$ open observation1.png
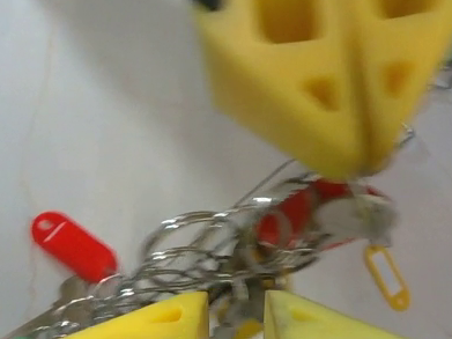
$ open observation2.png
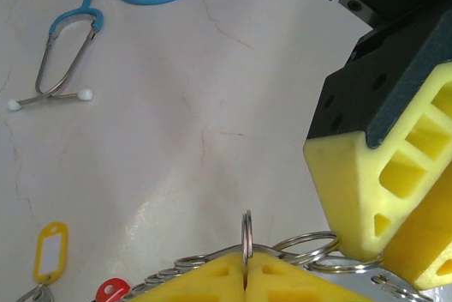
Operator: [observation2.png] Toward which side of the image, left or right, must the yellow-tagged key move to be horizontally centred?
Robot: right
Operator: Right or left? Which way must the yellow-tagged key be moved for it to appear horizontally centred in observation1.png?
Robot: left
